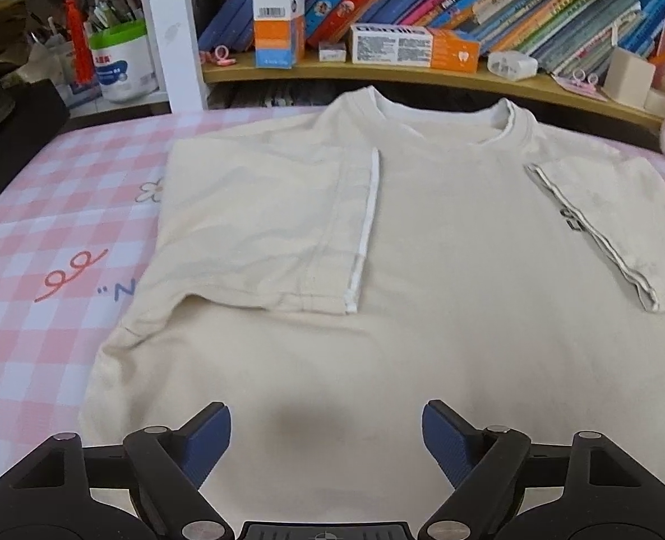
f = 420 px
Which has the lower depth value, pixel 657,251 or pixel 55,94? That's pixel 657,251.
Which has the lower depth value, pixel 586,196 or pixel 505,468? That's pixel 505,468.
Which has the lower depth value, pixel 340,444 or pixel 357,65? That's pixel 340,444.
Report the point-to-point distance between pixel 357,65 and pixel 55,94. Around 15.2 in.
